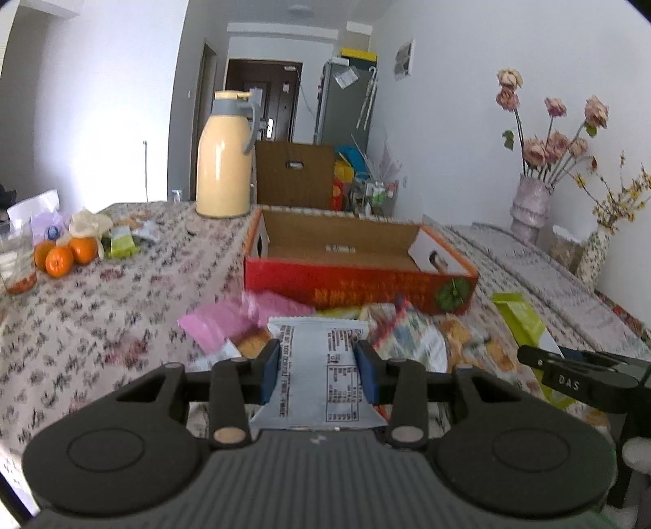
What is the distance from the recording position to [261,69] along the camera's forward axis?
3971 millimetres

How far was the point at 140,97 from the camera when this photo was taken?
2.13 meters

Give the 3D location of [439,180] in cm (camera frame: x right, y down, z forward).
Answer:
(68.9, -52.9, 161.0)

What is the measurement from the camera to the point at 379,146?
105.66 inches

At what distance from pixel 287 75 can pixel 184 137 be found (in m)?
2.28

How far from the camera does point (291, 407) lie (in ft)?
0.38

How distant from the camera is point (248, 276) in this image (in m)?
0.36

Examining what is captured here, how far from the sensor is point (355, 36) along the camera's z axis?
9.871 feet

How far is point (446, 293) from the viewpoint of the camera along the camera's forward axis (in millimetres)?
401

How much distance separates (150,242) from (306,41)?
4.83m

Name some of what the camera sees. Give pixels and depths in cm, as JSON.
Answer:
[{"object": "white packet", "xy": [322, 366], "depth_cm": 12.6}, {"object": "open box", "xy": [359, 280], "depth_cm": 37.6}, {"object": "flask", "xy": [223, 159], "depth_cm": 64.5}]

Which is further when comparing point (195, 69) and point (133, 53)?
point (195, 69)

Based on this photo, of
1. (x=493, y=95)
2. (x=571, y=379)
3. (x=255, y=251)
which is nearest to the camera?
(x=571, y=379)

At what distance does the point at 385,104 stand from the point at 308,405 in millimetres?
2981

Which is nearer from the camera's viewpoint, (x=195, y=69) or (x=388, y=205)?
(x=388, y=205)

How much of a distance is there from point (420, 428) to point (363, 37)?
425.0 cm

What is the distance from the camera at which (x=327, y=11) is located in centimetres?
279.1

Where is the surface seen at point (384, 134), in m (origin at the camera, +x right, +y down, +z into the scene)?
(0.594, -1.267, 2.553)
